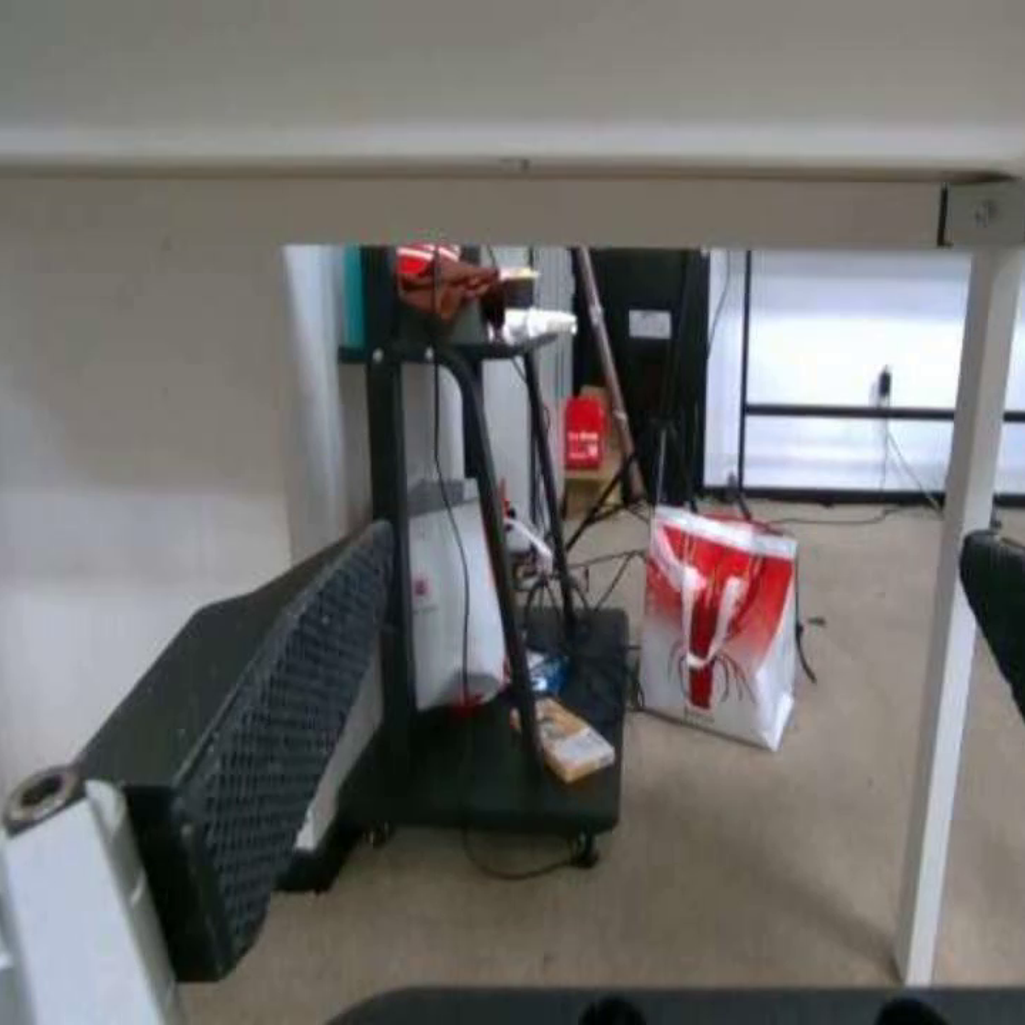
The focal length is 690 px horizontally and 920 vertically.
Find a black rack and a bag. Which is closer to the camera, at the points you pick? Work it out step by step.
Black rack: pixel (443, 766), depth ~ 111.1 cm
Bag: pixel (719, 638), depth ~ 130.9 cm
Depths: 111.1 < 130.9
Answer: black rack
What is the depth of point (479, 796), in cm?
105.2
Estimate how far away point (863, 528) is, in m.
2.657
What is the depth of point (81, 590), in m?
0.933
